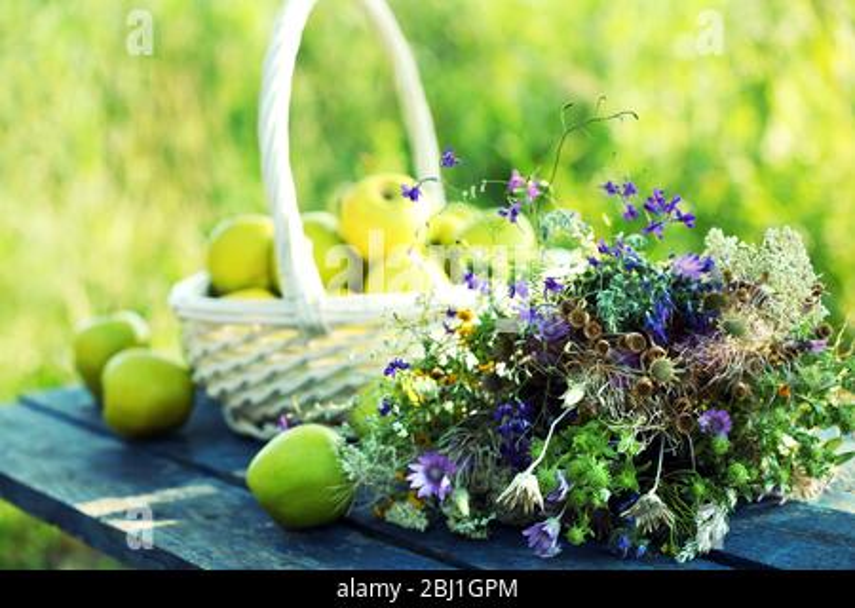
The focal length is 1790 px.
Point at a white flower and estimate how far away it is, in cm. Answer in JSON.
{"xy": [650, 513], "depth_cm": 119.9}
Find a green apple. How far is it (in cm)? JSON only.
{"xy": [301, 477], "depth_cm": 128.8}
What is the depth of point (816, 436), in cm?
128.0
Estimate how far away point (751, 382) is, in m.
1.241
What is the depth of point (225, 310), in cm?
148.9
